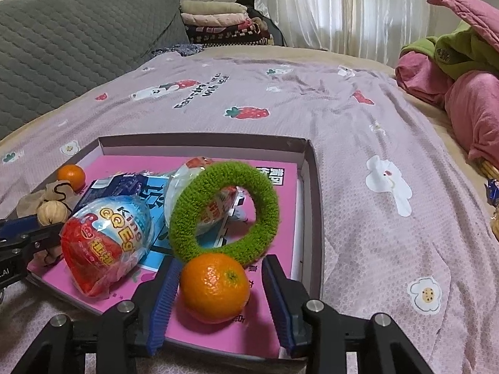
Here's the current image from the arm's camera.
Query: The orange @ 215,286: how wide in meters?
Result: ~0.036 m
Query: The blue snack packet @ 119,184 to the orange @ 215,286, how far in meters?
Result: ~0.148 m
